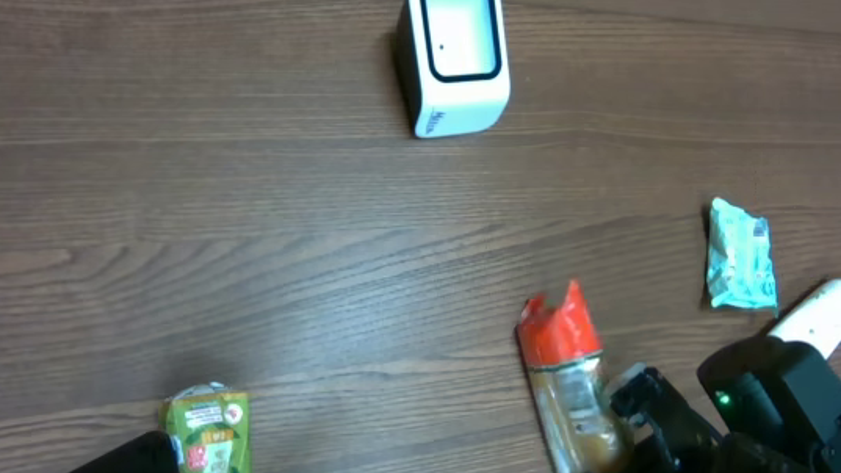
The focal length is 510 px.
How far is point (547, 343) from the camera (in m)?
0.456
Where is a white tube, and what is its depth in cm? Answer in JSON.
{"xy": [821, 320], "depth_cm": 56.9}
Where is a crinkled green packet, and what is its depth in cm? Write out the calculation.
Position in the image: (741, 270)
Edges: (741, 307), (746, 211)
Apparent span = sqrt((746 - 741)^2 + (307 - 211)^2) = 96 px
Physical span: about 11.3 cm
Distance = focal length * physical span / apparent span = 510 * 11.3 / 96 = 60.0 cm
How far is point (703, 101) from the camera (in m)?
0.631
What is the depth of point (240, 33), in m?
0.469
